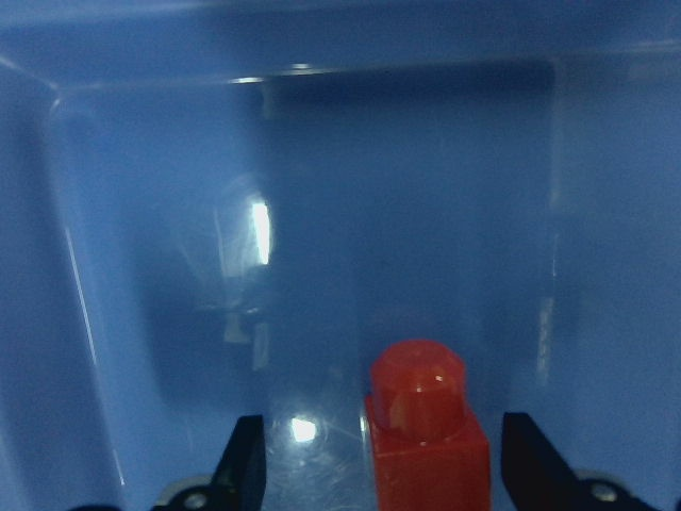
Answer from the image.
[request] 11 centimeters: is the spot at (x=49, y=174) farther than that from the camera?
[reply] Yes.
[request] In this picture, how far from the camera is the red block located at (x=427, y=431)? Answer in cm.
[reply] 15.1 centimeters.
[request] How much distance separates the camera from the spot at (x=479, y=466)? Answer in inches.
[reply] 5.8 inches.
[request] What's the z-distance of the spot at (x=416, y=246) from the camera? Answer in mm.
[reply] 173 millimeters.
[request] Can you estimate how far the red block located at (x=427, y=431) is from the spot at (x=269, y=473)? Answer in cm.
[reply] 7.7 centimeters.
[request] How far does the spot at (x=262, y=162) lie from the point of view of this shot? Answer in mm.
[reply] 161 millimeters.
